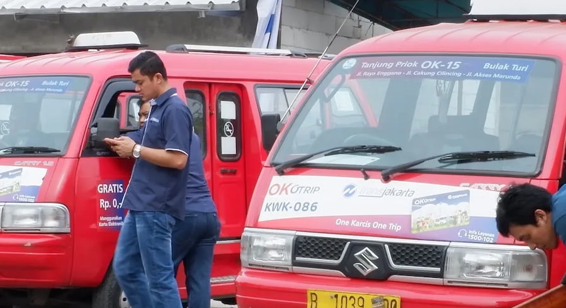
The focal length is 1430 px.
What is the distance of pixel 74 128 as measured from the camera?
1018 cm

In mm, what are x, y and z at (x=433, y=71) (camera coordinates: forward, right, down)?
(7342, 775, -425)

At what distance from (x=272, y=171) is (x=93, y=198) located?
9.67 feet

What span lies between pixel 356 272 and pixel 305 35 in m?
12.5

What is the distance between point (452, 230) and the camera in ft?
21.6

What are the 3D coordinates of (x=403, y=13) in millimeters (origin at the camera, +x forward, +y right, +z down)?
(19645, 1666, -1934)

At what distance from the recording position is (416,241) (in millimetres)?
6651

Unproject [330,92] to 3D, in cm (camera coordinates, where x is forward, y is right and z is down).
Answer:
(766, 25, -33)

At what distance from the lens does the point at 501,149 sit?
6.91 meters

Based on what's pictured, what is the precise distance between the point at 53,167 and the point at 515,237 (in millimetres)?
4778

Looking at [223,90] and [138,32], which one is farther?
[138,32]

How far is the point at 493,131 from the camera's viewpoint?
6985 millimetres

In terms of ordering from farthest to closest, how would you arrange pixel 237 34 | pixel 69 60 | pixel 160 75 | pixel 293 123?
pixel 237 34 → pixel 69 60 → pixel 160 75 → pixel 293 123

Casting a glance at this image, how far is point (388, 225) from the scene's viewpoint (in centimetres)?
673

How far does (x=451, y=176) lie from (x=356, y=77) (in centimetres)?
108

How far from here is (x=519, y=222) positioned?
5.97m

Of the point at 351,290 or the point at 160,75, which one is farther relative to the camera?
the point at 160,75

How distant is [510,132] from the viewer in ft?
22.8

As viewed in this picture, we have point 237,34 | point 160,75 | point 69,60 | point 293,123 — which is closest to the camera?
point 293,123

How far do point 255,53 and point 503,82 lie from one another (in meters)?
4.61

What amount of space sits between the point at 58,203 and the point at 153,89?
1.37 meters

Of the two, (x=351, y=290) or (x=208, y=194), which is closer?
(x=351, y=290)

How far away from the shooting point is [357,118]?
7.43 m
